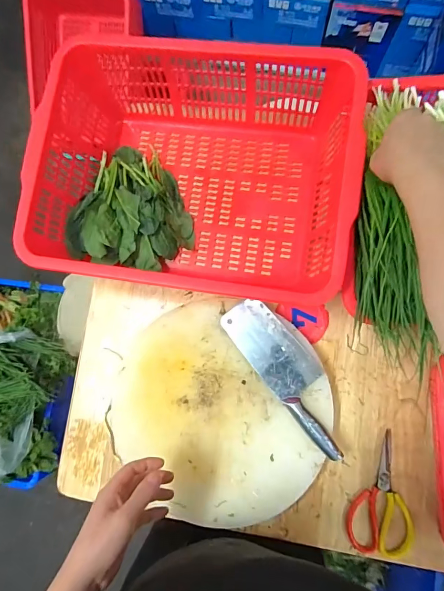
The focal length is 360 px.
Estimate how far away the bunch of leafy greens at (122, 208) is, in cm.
65.5
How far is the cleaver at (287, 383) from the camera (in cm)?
58.8
